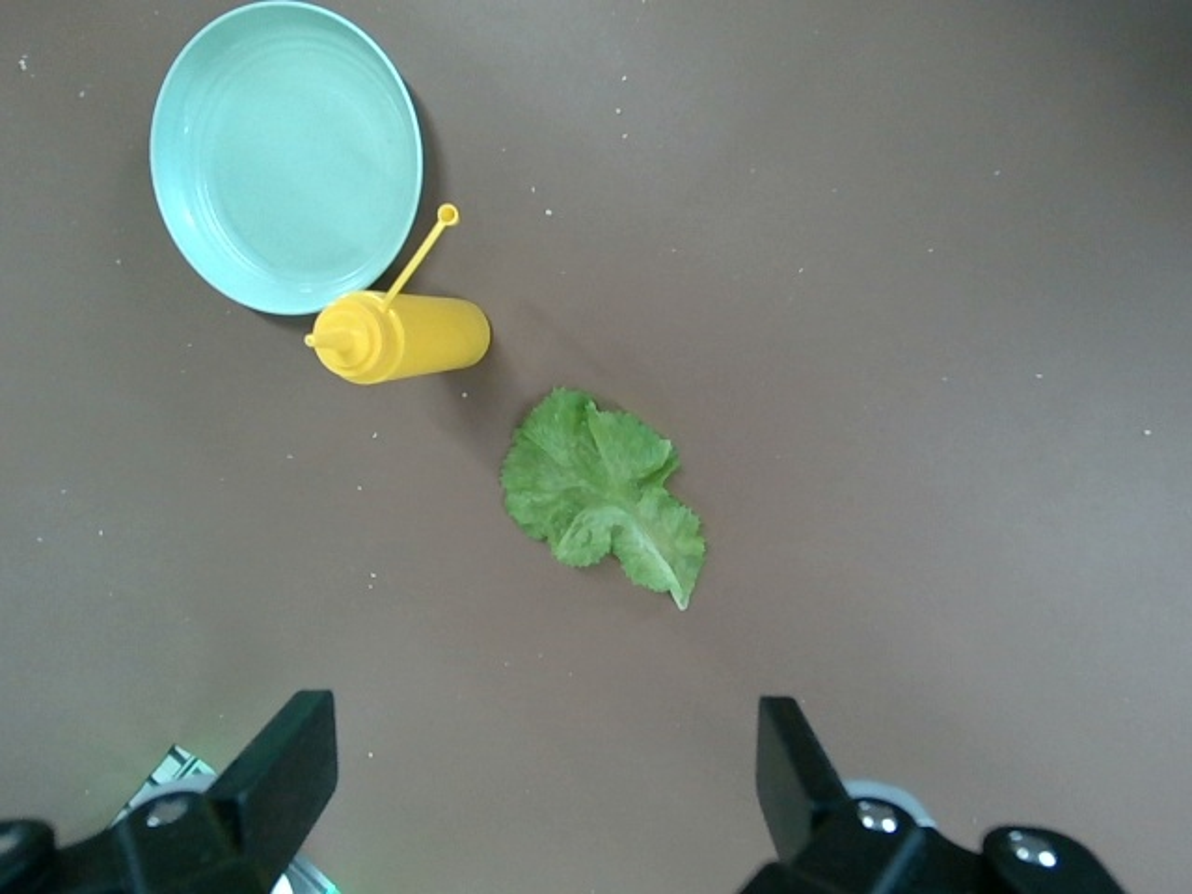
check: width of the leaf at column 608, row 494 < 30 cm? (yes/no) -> yes
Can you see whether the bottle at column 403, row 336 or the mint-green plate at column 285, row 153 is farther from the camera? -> mint-green plate
